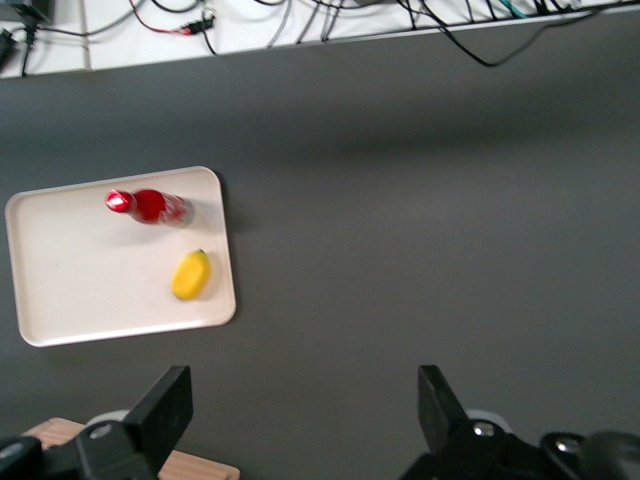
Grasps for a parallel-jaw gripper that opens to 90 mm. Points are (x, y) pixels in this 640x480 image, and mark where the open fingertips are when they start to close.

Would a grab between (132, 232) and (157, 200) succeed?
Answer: No

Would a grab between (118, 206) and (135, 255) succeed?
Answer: No

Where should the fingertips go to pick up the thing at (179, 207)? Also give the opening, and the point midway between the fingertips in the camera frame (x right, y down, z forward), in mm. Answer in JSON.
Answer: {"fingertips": [[114, 180], [138, 231]], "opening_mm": 75, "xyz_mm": [-263, -46, 508]}

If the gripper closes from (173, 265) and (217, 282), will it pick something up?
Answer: Yes

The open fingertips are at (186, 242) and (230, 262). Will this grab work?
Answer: No

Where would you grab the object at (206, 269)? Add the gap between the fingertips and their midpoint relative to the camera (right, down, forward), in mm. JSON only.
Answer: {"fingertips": [[174, 262], [216, 287]], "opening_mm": 82, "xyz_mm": [-215, 58, 640]}

